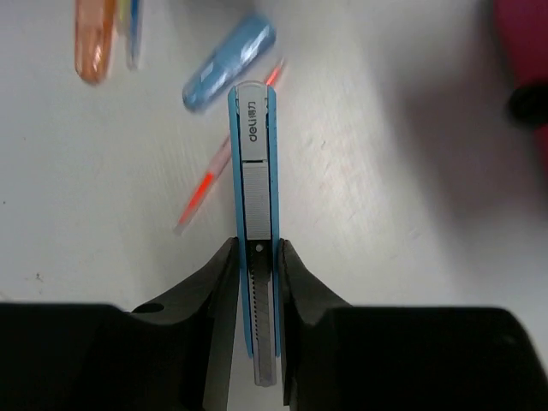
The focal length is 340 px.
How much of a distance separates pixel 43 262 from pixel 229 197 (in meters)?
0.158

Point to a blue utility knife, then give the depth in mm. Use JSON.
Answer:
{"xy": [255, 163], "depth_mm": 126}

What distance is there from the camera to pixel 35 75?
26.1 cm

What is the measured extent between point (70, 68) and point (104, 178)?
0.296 feet

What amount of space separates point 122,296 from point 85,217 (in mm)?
69

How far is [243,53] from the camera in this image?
0.246 meters

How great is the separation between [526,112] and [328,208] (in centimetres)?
14.3

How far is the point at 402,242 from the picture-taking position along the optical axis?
25.6 cm

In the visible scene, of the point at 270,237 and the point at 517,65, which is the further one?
the point at 517,65

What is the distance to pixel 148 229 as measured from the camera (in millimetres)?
260

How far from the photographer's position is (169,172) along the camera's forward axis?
0.259 meters

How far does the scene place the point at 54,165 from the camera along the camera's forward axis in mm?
262

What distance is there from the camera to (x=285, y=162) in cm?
25.7

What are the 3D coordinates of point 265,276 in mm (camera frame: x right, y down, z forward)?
(-4, 28, 141)

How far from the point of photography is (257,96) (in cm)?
11.8

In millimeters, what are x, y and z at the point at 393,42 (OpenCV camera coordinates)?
(91, -128, 253)

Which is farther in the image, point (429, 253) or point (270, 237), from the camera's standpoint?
point (429, 253)
